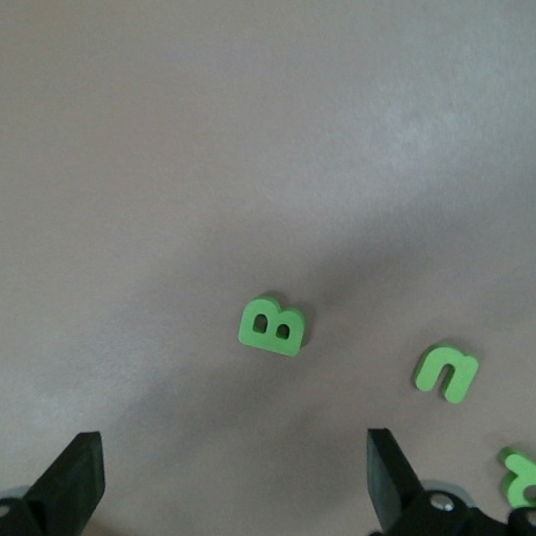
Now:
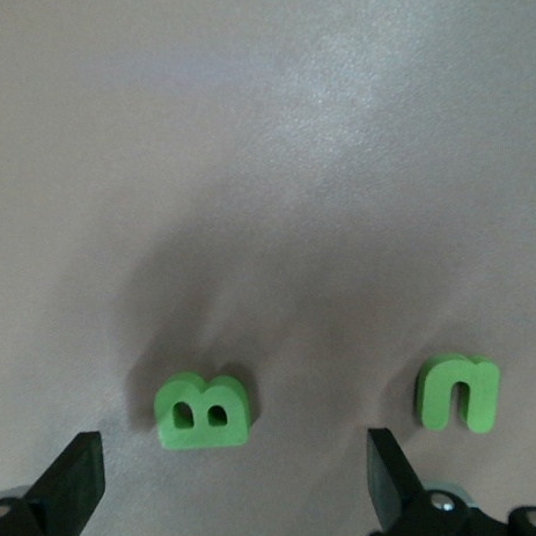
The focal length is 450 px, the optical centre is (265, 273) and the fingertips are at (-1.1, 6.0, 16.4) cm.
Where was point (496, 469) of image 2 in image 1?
[453, 434]
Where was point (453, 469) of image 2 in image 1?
[425, 426]
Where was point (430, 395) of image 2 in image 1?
[426, 367]
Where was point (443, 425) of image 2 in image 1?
[429, 389]
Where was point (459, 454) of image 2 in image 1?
[432, 415]
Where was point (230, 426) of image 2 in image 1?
[289, 341]
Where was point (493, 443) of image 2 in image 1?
[458, 416]
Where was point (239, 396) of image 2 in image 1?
[301, 323]
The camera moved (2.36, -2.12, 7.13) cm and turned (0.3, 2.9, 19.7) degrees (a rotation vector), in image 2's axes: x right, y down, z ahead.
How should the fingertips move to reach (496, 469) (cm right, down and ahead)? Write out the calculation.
In image 1: (453, 434)
Lens distortion: small
Without the rotation = (453, 434) rotated by (-0.3, -2.9, -19.7) degrees = (470, 365)
Parallax in y = 365 - 469 = -104 px
Pixels from centre = 365 - 273 = 92 px
Depth = (focal length × move down - pixels from centre × move ahead) / parallax = (450 × (-2.12) - 92 × 7.13) / (-104) = (-954 - 655.96) / (-104) = -1609.96 / (-104) = 15.5 cm
Right of the camera ≈ 8.1 cm
Down from the camera ≈ 6.8 cm
Offset = (right, down, depth) - fingertips = (8.1, 6.8, 15.5) - (-1.1, 6.0, 16.4) = (9.2, 0.8, -0.9) cm
Would closing now pinch that exact spot? no
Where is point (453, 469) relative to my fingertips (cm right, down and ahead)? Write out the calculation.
In image 1: (425, 426)
Lens distortion: small
Without the rotation = (425, 426) rotated by (-0.3, -2.9, -19.7) degrees = (442, 368)
Parallax in y = 368 - 469 = -101 px
Pixels from centre = 368 - 273 = 95 px
Depth = (focal length × move down - pixels from centre × move ahead) / parallax = (450 × (-2.12) - 95 × 7.13) / (-101) = (-954 - 677.35) / (-101) = -1631.35 / (-101) = 16.2 cm
Right of the camera = (x - centre x) × depth / focal length = (453 - 265) × 16.2 / 450 = 6.8 cm
Down from the camera = (y - centre y) × depth / focal length = (469 - 273) × 16.2 / 450 = 7.1 cm
Offset = (right, down, depth) - fingertips = (6.8, 7.1, 16.2) - (-1.1, 6.0, 16.4) = (7.9, 1.1, -0.2) cm
Would closing now pinch that exact spot? no
